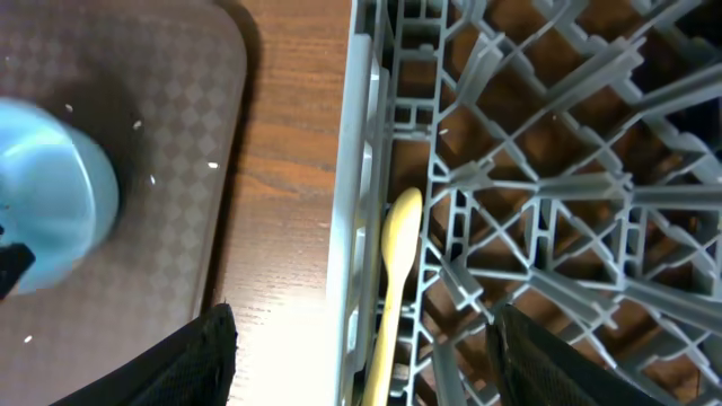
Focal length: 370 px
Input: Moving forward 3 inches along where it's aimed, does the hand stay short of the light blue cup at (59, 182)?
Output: yes
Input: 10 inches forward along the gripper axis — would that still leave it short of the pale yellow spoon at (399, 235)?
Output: no
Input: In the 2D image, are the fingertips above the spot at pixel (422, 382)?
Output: Yes.
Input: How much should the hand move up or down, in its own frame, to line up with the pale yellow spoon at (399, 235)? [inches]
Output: It's 1.4 inches down.
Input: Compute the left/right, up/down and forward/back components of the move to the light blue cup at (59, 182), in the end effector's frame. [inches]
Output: It's 8.8 inches left, 1.1 inches down and 7.0 inches forward.
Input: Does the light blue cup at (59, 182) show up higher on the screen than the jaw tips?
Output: Yes.
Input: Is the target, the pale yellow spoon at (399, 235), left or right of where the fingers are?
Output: My answer: right.
